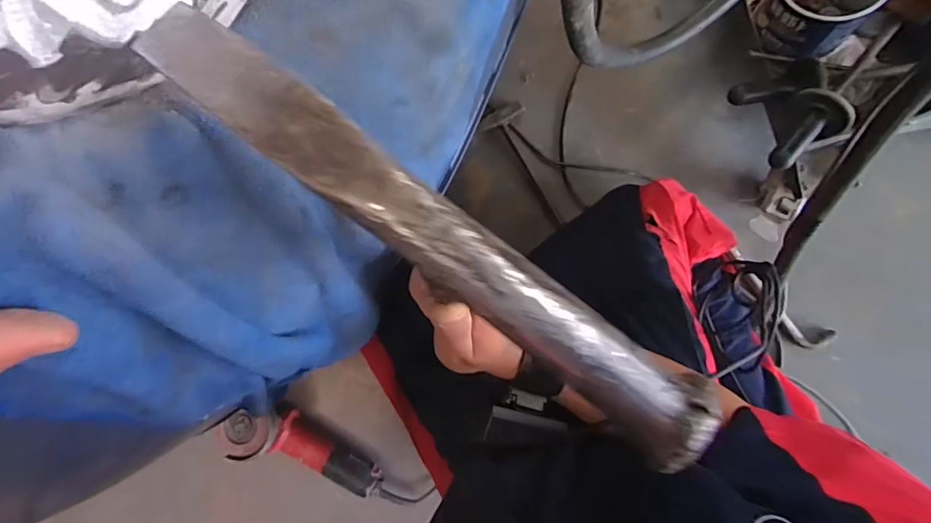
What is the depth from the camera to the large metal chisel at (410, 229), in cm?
13.6
